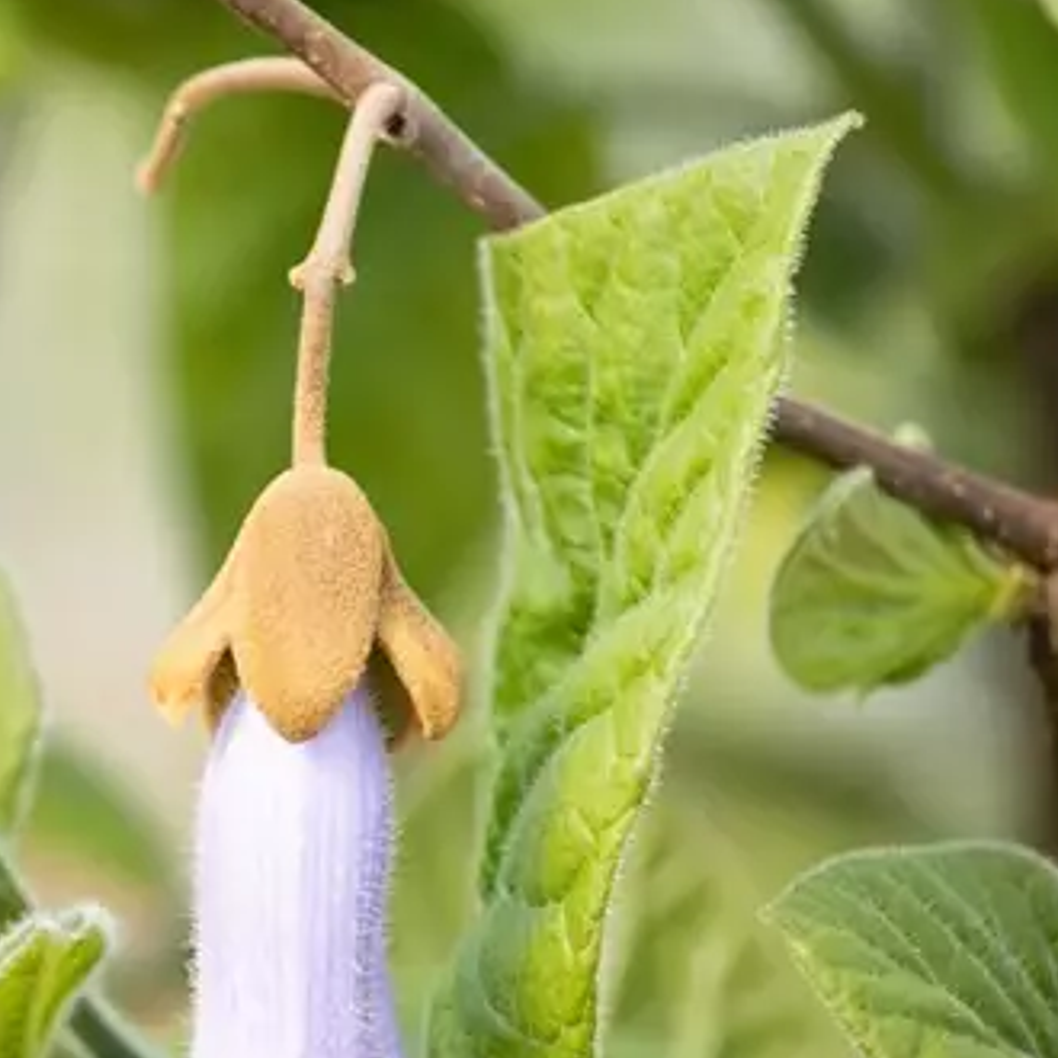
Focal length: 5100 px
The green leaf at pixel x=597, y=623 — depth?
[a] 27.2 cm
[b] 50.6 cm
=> [a]
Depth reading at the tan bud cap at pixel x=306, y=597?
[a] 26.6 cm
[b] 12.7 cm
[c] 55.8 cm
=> [a]
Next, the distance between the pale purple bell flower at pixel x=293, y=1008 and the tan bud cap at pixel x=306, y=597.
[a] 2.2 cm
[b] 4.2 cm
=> [a]
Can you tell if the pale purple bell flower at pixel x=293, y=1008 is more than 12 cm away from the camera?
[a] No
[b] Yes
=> [b]
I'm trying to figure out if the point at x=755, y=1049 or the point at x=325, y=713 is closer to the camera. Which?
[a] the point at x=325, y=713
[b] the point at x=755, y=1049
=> [a]
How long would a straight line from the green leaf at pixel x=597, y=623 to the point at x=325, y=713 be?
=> 1.7 cm
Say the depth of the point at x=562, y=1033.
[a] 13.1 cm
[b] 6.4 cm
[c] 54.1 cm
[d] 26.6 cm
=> [d]
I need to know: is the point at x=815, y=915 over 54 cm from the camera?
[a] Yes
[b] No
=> [b]
